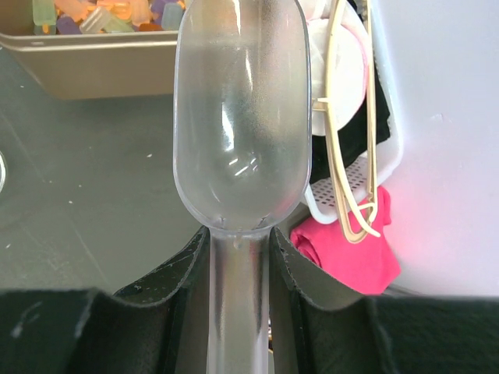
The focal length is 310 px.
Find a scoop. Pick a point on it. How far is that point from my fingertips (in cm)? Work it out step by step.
Where the fingertips would meet: pixel (241, 231), depth ≈ 14.9 cm
Scoop: pixel (243, 151), depth ≈ 12.7 cm
Ahead = object depth − fingertip depth = 12.7 − 14.9 = -2.2 cm
Right of the fingertips ≈ 0.1 cm
Down from the fingertips ≈ -3.6 cm
Straight-line distance = √(ahead² + right² + down²) = √((-2.2)² + 0.1² + (-3.6)²) = 4.2 cm
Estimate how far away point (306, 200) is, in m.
0.432
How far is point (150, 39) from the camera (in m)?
0.197
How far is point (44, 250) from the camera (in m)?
0.333
